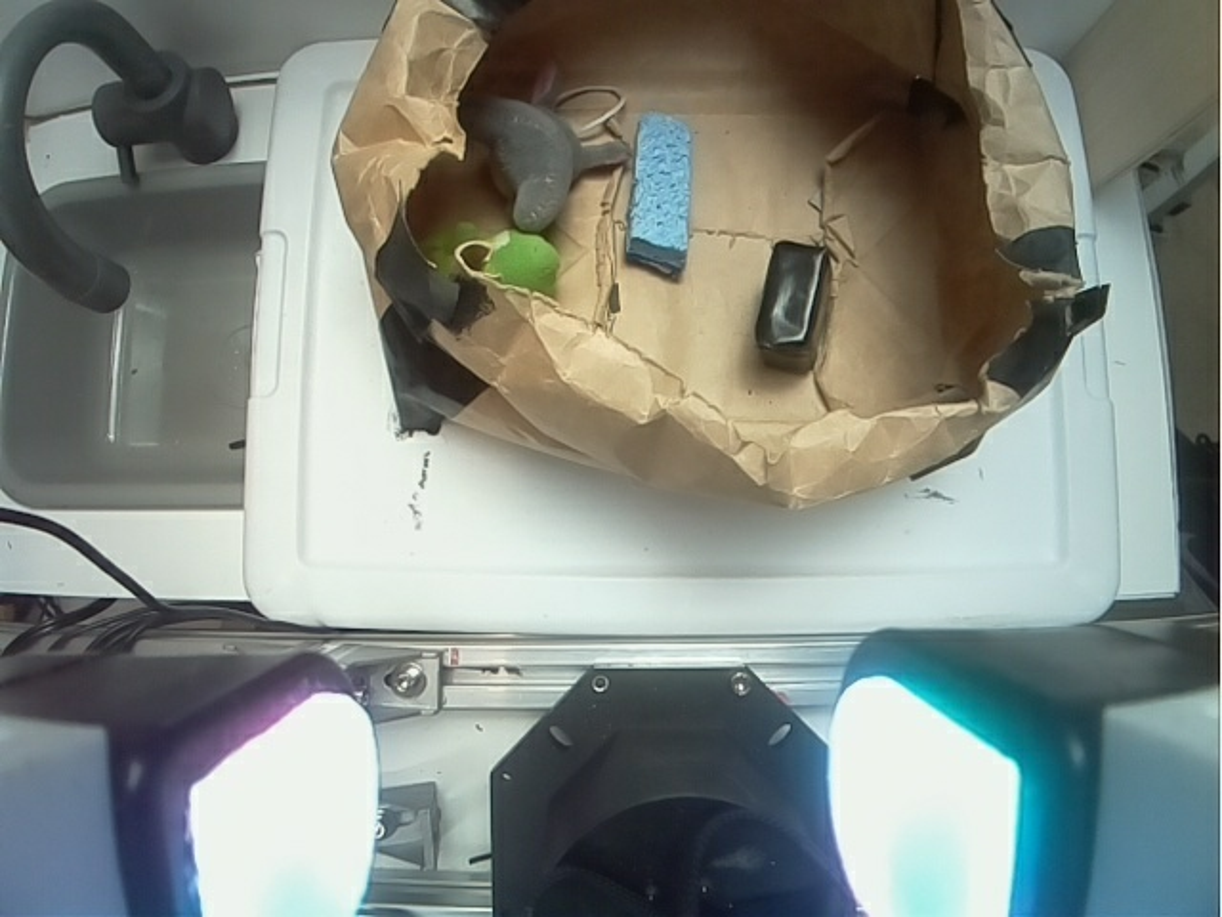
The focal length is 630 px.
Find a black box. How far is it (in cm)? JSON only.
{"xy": [793, 304], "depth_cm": 25.1}
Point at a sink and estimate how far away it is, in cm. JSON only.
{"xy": [115, 383], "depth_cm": 30.9}
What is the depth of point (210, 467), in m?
0.303
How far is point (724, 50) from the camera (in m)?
0.292
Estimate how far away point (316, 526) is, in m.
0.289
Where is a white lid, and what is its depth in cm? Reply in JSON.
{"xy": [669, 537], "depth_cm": 28.4}
